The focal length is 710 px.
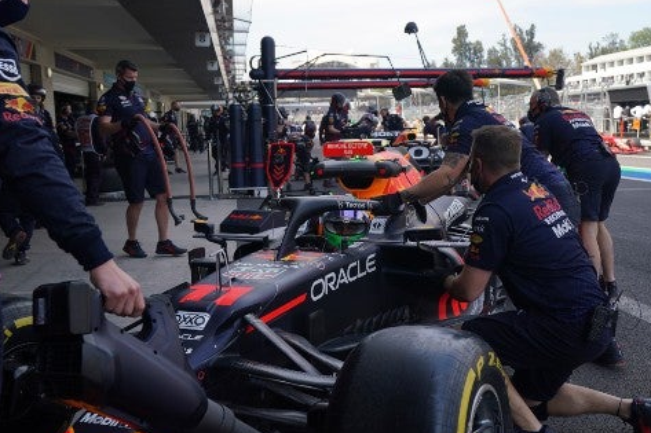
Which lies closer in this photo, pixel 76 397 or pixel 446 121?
pixel 76 397

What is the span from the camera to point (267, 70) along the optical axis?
9544mm

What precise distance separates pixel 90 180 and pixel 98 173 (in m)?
0.19

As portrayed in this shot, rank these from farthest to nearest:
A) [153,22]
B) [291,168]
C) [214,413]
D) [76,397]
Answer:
1. [153,22]
2. [291,168]
3. [214,413]
4. [76,397]

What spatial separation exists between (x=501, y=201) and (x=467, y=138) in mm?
1614

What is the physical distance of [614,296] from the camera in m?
5.36

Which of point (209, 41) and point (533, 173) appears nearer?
point (533, 173)

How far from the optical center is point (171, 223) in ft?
30.8

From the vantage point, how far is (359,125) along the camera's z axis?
42.6 feet

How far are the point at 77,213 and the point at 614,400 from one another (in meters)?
2.64

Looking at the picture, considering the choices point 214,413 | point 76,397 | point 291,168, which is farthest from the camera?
point 291,168

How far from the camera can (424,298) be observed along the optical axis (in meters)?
3.94

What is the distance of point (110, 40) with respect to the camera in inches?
680

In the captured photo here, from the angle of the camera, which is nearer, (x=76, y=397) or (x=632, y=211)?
(x=76, y=397)

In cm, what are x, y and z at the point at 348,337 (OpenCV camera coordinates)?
(11, 55, 324)

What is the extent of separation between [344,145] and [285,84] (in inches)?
89.7

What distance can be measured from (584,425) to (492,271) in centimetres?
103

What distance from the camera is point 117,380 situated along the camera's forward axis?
1.68 m

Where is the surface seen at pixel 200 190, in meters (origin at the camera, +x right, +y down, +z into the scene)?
(-2.47, -0.52, 13.91)

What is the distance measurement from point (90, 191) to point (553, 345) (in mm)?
9574

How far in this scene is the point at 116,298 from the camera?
5.64 feet

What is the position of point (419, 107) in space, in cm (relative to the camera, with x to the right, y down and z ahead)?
(560, -651, 4215)

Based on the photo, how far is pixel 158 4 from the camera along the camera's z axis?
1175 centimetres
